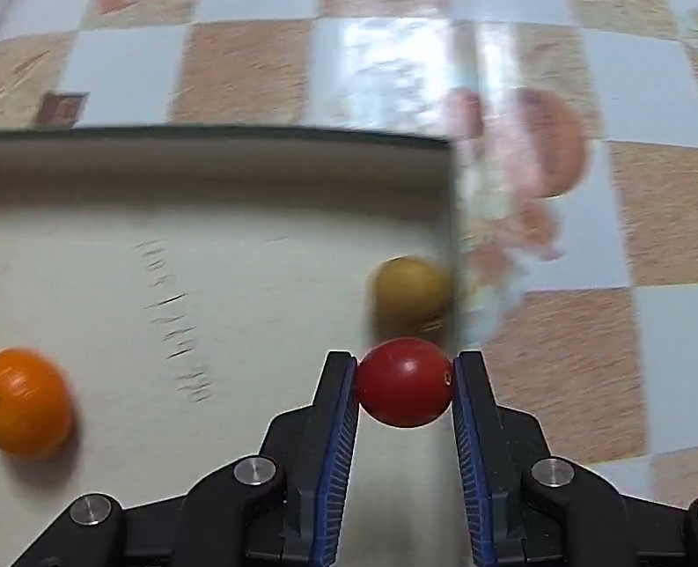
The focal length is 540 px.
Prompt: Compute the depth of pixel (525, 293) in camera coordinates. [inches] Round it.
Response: 8 in

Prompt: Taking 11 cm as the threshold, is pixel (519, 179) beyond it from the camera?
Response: yes

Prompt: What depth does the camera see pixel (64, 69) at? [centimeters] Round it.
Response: 23 cm

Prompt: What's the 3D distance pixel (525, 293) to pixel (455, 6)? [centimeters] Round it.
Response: 14 cm

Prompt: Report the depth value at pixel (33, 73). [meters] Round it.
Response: 0.23 m

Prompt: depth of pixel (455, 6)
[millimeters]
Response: 231 mm

